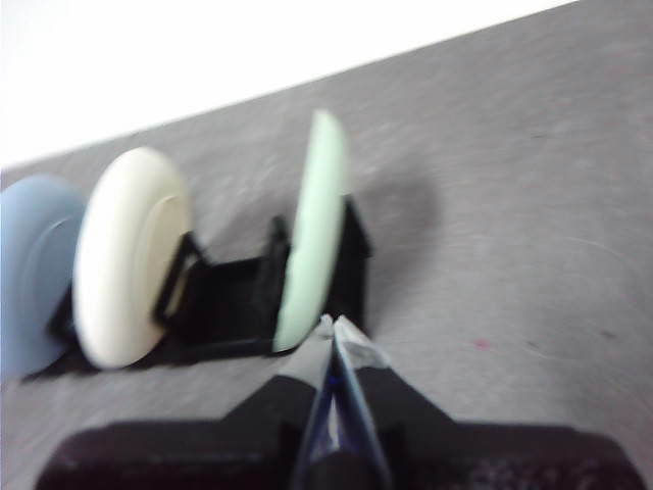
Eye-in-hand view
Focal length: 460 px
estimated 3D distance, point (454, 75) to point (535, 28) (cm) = 13
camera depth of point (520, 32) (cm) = 65
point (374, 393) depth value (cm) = 9
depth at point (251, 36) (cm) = 72
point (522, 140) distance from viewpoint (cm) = 50
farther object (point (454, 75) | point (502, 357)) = point (454, 75)
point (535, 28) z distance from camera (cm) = 64
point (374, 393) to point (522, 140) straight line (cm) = 48
